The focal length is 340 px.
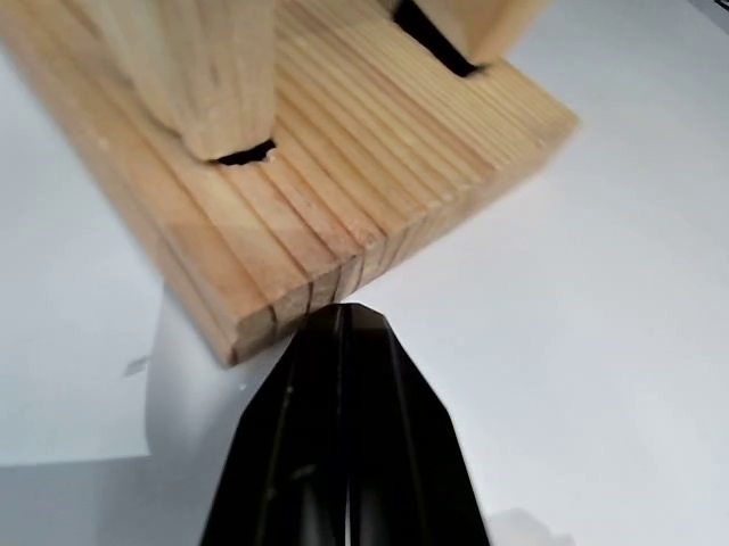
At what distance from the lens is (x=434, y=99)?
12.4 centimetres

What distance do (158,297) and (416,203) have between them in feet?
0.239

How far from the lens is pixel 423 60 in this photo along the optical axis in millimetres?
136

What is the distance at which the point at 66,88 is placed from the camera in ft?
0.278

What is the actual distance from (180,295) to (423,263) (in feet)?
0.245

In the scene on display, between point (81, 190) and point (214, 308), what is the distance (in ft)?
0.189

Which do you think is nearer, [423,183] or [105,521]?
[105,521]

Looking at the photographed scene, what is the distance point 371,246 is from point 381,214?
1.1 centimetres

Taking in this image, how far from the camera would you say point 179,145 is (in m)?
0.089

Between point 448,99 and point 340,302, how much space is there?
8.8 centimetres

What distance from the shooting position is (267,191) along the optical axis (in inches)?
3.34

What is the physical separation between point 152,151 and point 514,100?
0.425ft

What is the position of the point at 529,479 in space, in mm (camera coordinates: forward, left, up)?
(95, -48, -51)

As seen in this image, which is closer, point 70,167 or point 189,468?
point 189,468

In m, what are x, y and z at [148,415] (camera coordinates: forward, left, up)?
(0.080, 0.048, -0.028)

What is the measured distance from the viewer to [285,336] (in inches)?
3.67

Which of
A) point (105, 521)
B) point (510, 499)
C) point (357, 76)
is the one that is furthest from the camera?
point (357, 76)

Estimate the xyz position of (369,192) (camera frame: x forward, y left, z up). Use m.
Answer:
(0.093, -0.004, 0.027)

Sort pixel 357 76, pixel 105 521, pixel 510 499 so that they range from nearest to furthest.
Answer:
pixel 105 521 → pixel 510 499 → pixel 357 76

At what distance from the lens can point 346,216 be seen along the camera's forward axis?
8.7cm

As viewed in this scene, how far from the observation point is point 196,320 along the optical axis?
0.294 ft

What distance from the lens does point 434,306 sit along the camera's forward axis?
4.35 inches

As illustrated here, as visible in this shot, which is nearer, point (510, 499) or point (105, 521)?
point (105, 521)
